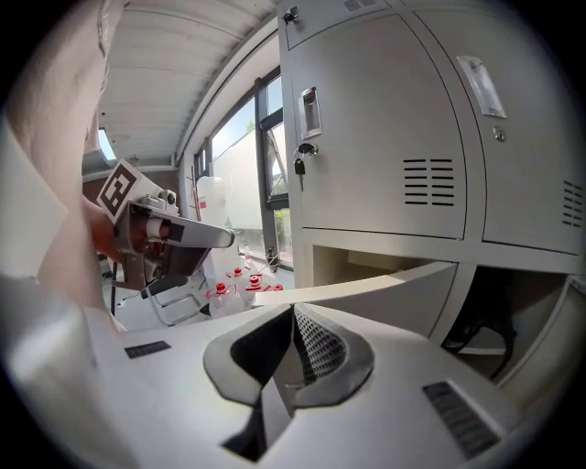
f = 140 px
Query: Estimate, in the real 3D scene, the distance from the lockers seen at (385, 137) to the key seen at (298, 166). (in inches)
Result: approximately 5 inches
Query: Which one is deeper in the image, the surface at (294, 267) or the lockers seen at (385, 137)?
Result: the surface at (294, 267)
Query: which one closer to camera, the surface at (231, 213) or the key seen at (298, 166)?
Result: the key seen at (298, 166)
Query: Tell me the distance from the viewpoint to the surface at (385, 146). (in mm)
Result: approximately 151 millimetres
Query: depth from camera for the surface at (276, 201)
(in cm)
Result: approximately 129 centimetres
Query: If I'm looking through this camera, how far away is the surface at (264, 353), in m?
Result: approximately 0.07 metres
